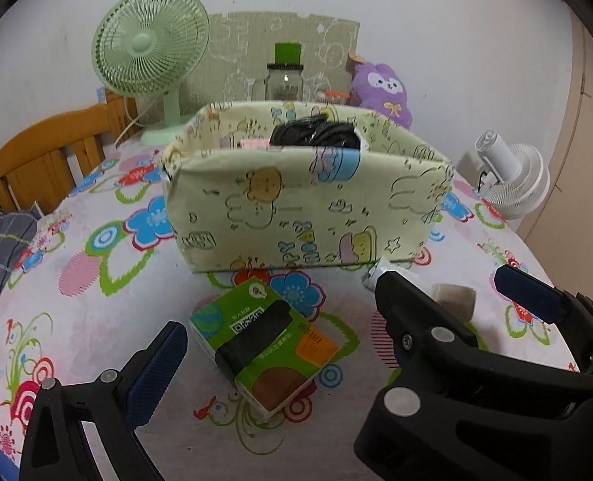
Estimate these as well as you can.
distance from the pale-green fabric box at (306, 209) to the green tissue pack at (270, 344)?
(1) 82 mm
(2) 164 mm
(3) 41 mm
1
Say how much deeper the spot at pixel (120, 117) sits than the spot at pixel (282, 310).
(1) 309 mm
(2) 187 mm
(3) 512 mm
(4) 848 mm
1
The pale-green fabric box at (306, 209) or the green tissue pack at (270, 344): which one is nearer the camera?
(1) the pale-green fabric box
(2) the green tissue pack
2
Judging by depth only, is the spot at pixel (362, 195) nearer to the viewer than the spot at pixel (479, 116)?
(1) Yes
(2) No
1
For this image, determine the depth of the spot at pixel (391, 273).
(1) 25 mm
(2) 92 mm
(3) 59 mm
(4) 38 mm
2
